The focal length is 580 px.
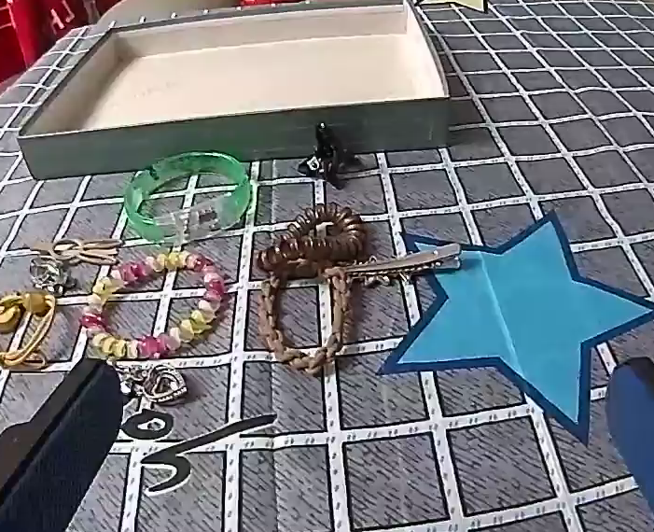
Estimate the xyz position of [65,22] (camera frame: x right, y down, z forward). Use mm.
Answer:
(-481, -424, 895)

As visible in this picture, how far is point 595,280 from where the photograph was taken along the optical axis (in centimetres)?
25.5

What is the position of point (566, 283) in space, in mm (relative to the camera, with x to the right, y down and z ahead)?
(114, 10, 257)

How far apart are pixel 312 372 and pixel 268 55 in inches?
13.15

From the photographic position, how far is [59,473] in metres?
0.09

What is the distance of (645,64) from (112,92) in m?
0.47

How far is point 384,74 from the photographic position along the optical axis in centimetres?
43.3

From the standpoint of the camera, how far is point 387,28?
0.49 m

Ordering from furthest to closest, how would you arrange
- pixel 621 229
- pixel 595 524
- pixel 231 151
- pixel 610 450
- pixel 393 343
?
1. pixel 231 151
2. pixel 621 229
3. pixel 393 343
4. pixel 610 450
5. pixel 595 524

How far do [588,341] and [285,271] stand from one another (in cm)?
14.3

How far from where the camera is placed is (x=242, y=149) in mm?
347

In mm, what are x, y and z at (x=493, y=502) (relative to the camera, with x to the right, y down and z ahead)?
(57, 85, 184)

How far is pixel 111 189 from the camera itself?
348mm

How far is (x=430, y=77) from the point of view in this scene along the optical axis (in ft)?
1.29

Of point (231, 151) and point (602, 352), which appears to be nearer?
point (602, 352)

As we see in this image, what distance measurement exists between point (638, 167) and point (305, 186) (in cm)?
20.8

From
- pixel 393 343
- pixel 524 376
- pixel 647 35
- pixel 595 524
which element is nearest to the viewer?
pixel 595 524

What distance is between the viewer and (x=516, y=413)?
0.689 feet

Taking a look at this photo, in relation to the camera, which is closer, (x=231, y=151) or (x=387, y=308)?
(x=387, y=308)

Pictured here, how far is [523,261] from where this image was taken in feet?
0.89

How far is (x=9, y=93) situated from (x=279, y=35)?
0.890ft

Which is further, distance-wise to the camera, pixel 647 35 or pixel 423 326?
pixel 647 35

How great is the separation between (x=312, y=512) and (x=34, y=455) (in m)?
0.13
